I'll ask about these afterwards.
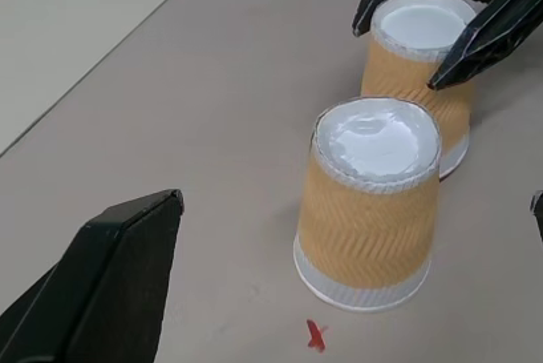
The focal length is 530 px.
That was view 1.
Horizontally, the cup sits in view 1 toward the right.
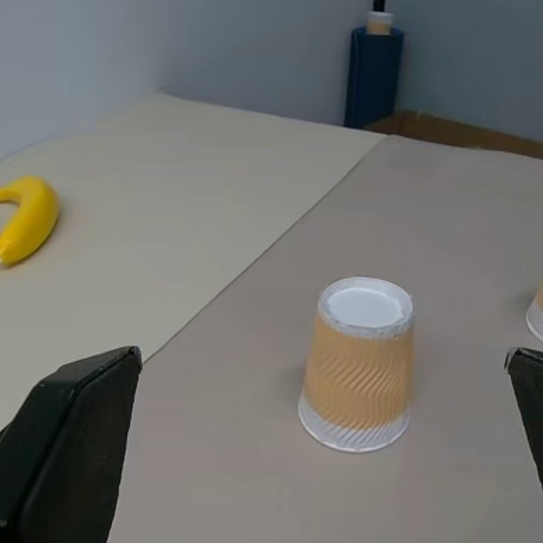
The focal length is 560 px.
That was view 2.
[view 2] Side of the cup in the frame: right.
